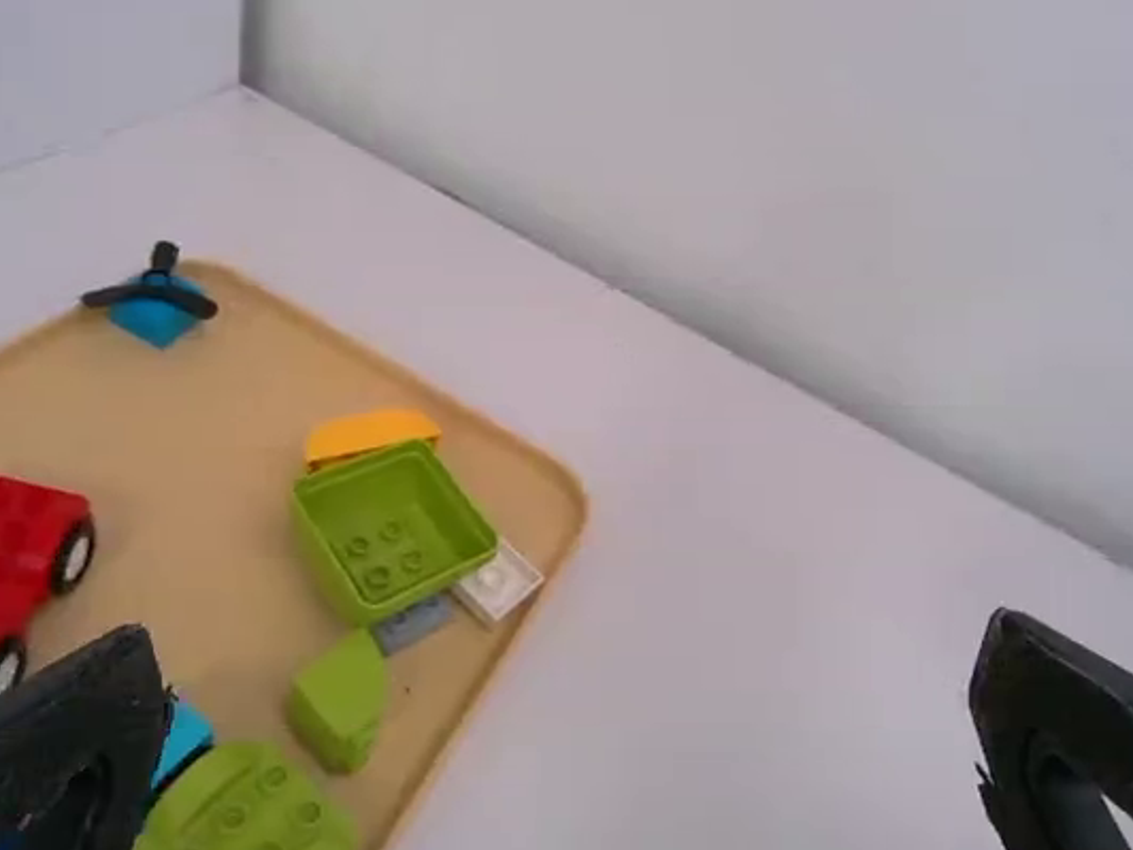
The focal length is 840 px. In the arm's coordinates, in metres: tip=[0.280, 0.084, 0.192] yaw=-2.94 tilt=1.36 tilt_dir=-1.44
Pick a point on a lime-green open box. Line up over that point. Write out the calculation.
Lime-green open box: pixel (388, 531)
Going straight down, the gripper lands: below the picture
Offset right in the picture ~ -0.016 m
Offset up in the picture ~ 0.174 m
Picture right, in the arm's axes = (cos(yaw), sin(yaw)) = (cos(-2.94), sin(-2.94)) = (-0.980, -0.200)
Picture up, in the arm's axes = (-sin(yaw), cos(yaw)) = (0.200, -0.980)
Move = offset right * picture right + offset up * picture up = -0.016 * (-0.980, -0.200) + 0.174 * (0.200, -0.980) = (0.050, -0.167) m
New position = tip + move = (0.280, 0.084) + (0.050, -0.167) = (0.330, -0.083) m
Length of the move = sqrt(0.050**2 + (-0.167)**2) = 0.174 m
Lined up before moving (within 0.02 m)? 0.174 >= 0.02, so no
